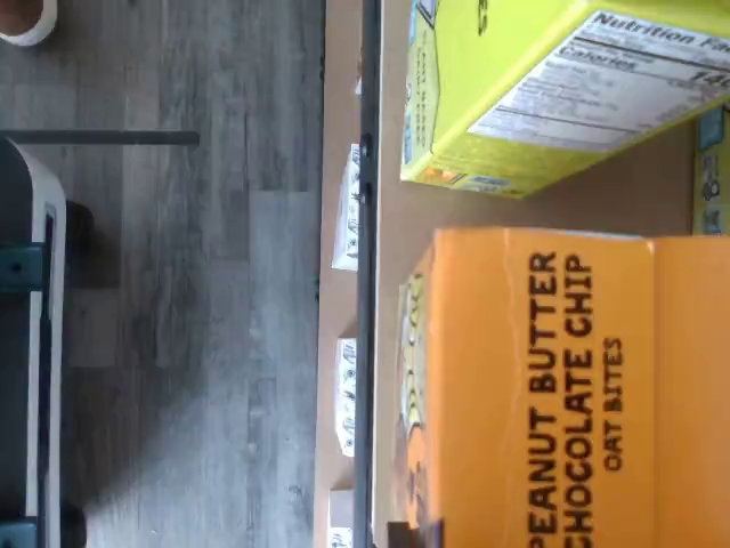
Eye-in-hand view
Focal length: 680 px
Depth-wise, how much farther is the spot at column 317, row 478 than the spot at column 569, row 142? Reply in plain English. Depth difference is 70.0 centimetres.
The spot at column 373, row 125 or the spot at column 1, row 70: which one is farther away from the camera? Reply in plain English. Probably the spot at column 1, row 70.
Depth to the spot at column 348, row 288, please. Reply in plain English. It's roughly 90.5 centimetres from the lens.
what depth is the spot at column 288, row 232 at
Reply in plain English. Around 97.7 centimetres.
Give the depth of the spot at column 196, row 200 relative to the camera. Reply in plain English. Its depth is about 96.5 centimetres.
